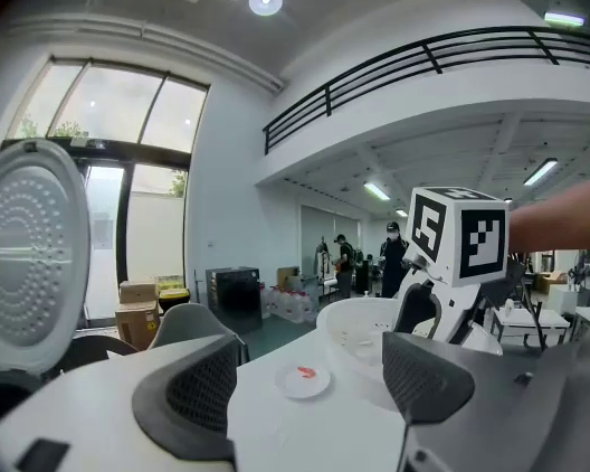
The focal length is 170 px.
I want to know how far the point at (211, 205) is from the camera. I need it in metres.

It's about 3.057 metres away.

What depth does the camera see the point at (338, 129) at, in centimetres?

Roughly 211.4 centimetres from the viewpoint.

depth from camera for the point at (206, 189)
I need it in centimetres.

300.0 centimetres, roughly.

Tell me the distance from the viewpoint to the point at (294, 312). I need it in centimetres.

I'd say 282.8 centimetres.

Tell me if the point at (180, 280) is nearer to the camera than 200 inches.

yes

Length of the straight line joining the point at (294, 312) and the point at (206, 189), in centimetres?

I'd say 275.7 centimetres.

